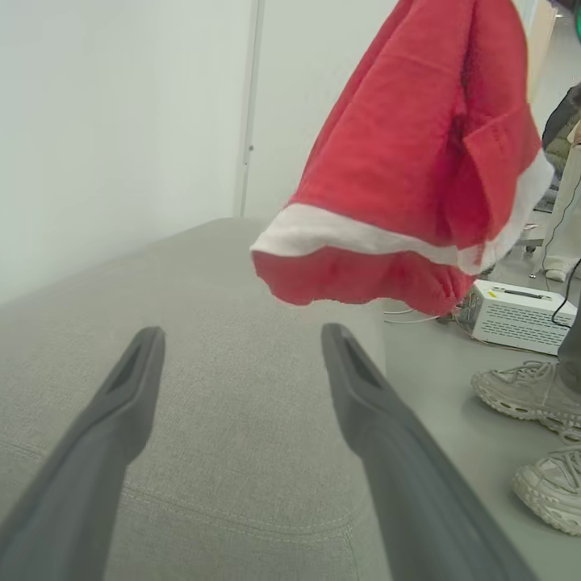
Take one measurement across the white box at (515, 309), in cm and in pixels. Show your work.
Real size ≈ 19.9 cm
Edge pixels: (508, 346), (520, 286)
Apparent size = √((520 - 508)² + (346 - 286)²) = 61 px
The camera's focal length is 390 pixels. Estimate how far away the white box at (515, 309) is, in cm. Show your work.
Depth = focal length × real size / apparent size = 390 × 19.9 / 61 = 127.2 cm
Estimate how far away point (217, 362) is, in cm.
42.0
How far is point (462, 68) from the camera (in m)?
0.193
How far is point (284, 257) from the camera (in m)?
0.218
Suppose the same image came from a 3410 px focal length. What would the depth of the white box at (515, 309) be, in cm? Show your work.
Depth = focal length × real size / apparent size = 3410 × 19.9 / 61 = 1112.4 cm
